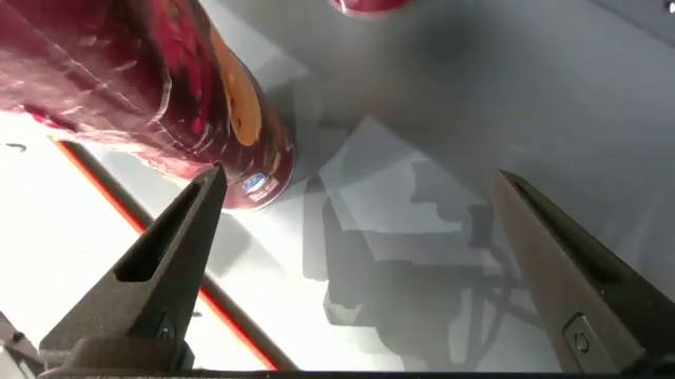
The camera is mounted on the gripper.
1. Which sits closer to the camera, the surface at [174, 34] or the surface at [476, 105], in this frame?
surface at [174, 34]
2. Kindly provide the distance between the surface at [174, 34] and the surface at [478, 160]. (Unit: centimetres)
19.3
3. What's the camera depth reading for the surface at [478, 160], in centimetres?
22.6
4. So which is further, the surface at [542, 291] or the surface at [38, 285]?
surface at [38, 285]
5. How far is the surface at [484, 159] from where the picture was taken, in centimetres?
22.6
